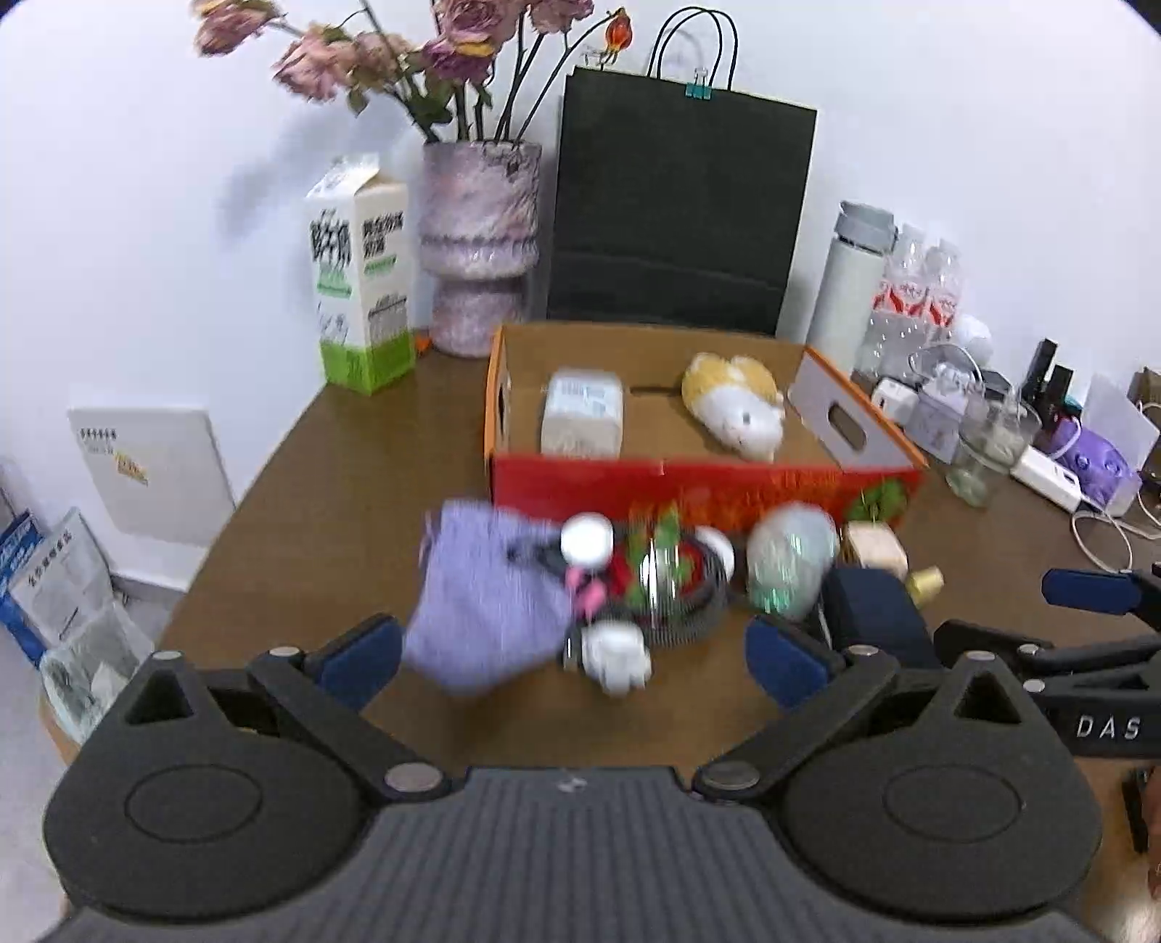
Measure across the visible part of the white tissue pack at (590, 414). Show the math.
Actual size ~ 6.2 cm
Edge pixels: (544, 411), (623, 417)
Apparent size = sqrt((623 - 544)**2 + (417 - 411)**2) = 79 px
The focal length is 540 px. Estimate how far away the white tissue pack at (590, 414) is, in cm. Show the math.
Distance from the camera = focal length * actual size / apparent size = 540 * 6.2 / 79 = 42.4 cm
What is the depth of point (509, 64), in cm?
43.3
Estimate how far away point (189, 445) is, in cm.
78.1
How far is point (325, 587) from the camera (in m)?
0.310
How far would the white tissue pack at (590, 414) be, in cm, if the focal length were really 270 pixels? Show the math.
Distance from the camera = focal length * actual size / apparent size = 270 * 6.2 / 79 = 21.2 cm
